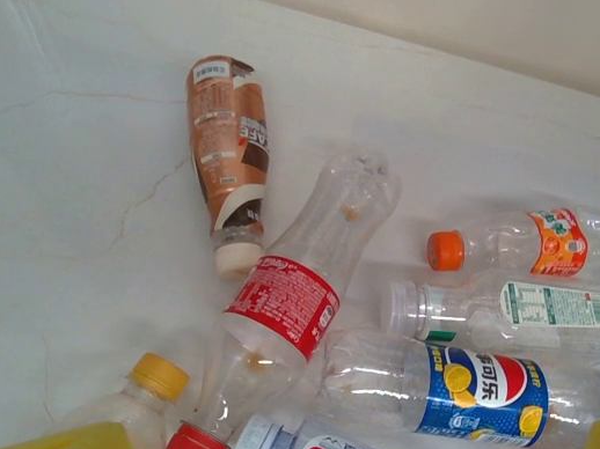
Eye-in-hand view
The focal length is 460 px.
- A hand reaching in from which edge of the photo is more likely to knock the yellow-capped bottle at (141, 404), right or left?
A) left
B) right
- A
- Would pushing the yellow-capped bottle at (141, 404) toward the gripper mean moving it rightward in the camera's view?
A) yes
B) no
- A
